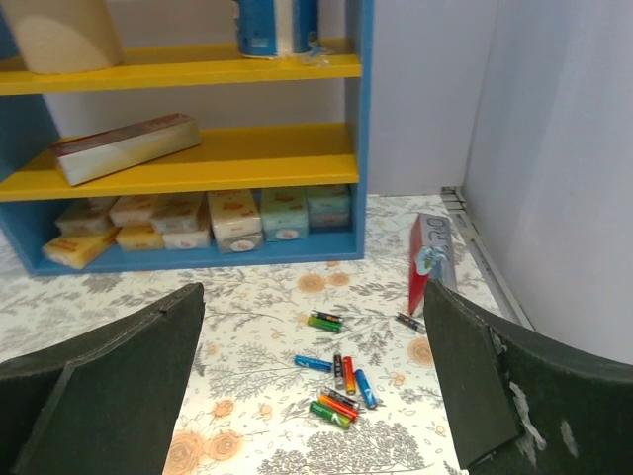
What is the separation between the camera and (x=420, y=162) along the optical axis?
736mm

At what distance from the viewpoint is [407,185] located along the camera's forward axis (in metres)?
0.761

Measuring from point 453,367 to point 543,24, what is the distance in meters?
0.523

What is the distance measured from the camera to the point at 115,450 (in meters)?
0.084

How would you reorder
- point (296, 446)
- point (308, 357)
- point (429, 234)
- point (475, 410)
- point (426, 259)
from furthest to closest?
point (429, 234) → point (426, 259) → point (308, 357) → point (296, 446) → point (475, 410)

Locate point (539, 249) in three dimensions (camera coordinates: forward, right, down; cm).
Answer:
(49.3, 28.5, 1.0)

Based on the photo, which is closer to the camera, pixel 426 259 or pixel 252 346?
pixel 252 346

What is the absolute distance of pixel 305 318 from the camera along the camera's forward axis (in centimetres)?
50.0

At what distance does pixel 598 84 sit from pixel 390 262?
1.058 feet

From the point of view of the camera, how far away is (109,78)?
0.433 m

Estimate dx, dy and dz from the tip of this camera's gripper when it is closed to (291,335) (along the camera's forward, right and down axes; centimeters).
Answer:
(32.8, -3.0, 9.6)

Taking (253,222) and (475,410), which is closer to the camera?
(475,410)

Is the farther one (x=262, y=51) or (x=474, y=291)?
(x=474, y=291)

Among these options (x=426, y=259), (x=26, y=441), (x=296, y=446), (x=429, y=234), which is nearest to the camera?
(x=26, y=441)

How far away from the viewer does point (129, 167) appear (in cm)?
54.4

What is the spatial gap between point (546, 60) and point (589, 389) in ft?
1.734

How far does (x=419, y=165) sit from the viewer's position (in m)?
0.740

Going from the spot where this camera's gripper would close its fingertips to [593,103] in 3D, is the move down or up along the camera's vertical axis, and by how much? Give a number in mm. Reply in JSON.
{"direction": "up", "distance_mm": 159}

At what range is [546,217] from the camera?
0.476 m

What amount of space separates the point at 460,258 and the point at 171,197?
1.518ft

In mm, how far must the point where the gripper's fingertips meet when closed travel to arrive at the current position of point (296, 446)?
282

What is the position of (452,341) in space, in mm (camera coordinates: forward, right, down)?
(116, 41, 30)

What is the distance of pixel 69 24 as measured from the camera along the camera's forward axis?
426 millimetres

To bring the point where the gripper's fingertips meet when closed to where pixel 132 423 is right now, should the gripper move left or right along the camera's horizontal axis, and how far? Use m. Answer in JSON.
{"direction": "left", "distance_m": 0.043}

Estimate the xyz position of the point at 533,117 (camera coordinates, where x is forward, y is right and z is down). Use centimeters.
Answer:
(49.8, 28.0, -16.1)

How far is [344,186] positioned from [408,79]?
21.3 cm

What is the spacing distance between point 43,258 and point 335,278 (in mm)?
453
